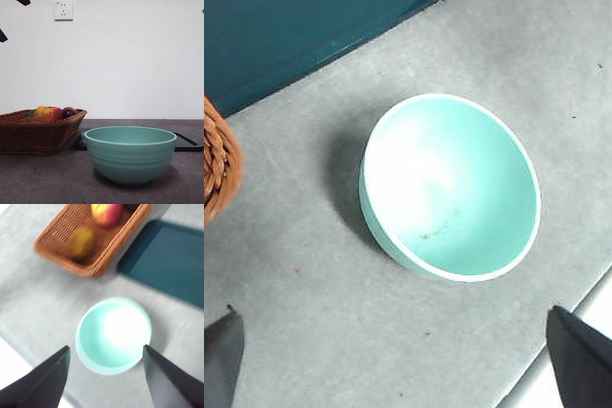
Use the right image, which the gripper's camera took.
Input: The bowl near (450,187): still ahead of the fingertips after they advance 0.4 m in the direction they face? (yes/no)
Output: No.
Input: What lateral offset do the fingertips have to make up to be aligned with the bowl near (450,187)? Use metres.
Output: Compared with the fingertips, the bowl near (450,187) sits off to the side by 0.037 m to the right.
